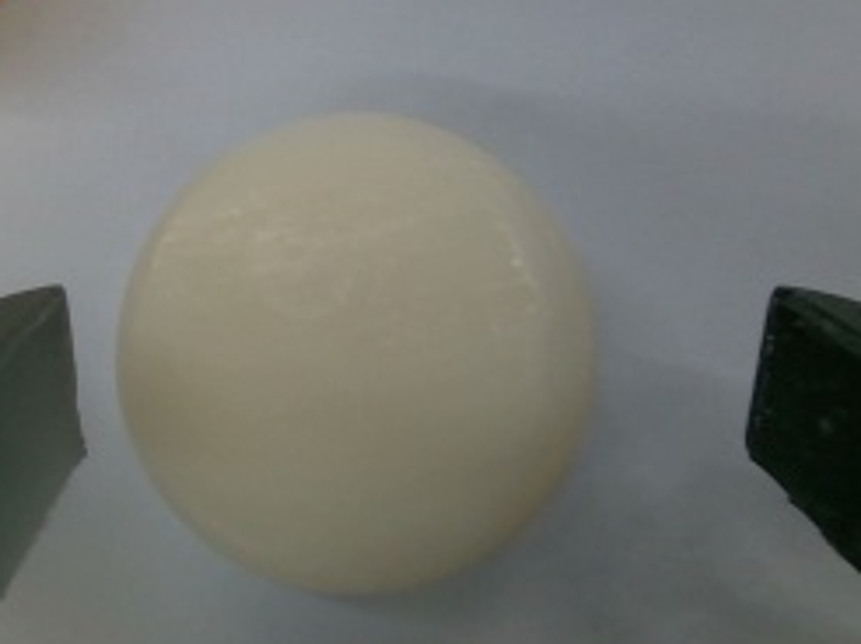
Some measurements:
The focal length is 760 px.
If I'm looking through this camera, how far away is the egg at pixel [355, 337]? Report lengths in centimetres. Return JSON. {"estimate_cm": 9.6}
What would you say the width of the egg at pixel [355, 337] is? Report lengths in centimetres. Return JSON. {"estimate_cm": 6.2}
